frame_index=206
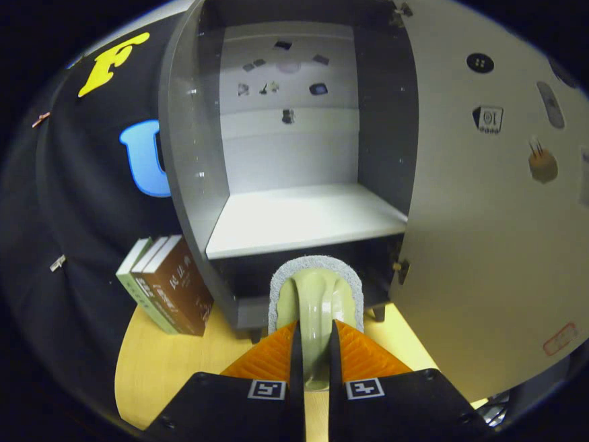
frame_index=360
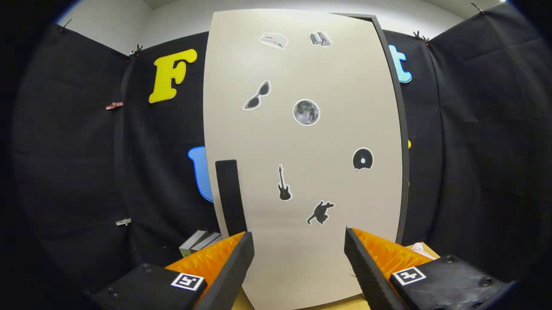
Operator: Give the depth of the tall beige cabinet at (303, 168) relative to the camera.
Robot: around 10.7 inches
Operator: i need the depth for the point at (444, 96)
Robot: around 31.9 inches
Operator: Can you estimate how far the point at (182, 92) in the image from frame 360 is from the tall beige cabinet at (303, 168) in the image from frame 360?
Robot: around 33.1 inches
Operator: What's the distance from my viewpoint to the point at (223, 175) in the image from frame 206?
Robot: around 19.8 inches
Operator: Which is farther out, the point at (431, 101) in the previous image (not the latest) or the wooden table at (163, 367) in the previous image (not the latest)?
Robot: the wooden table at (163, 367) in the previous image (not the latest)
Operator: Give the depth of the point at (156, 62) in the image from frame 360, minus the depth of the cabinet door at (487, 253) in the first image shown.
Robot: 25.5 inches
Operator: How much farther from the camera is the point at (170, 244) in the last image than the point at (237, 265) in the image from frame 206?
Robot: 11.8 inches
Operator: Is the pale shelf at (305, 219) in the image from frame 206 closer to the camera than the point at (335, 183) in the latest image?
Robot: no
